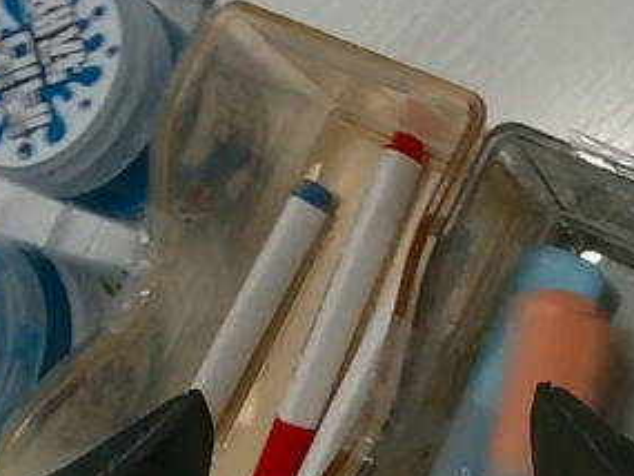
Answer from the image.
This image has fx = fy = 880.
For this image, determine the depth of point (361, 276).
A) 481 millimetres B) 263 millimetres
B
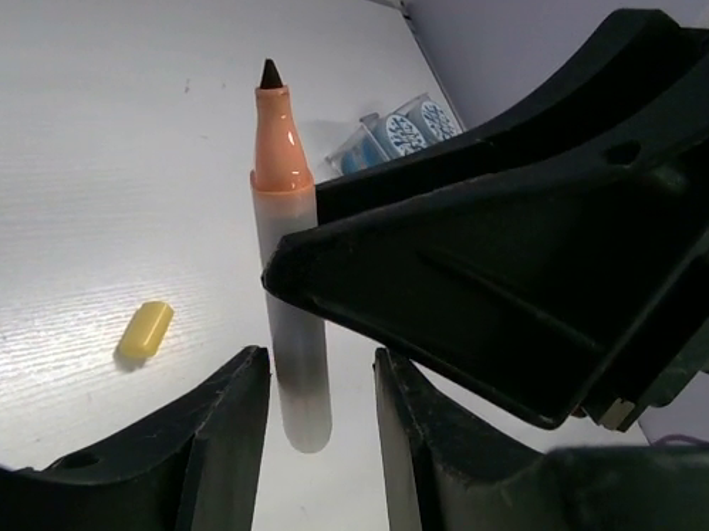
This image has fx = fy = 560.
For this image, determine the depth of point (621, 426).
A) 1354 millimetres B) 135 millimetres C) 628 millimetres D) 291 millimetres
B
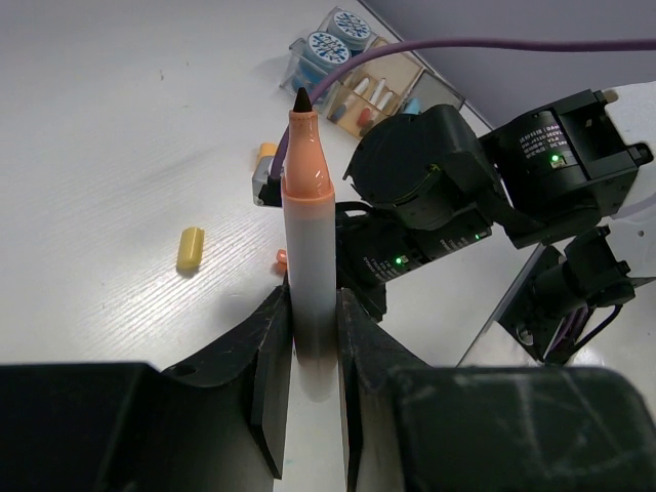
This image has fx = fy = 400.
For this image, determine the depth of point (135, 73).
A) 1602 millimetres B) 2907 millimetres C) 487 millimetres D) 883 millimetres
C
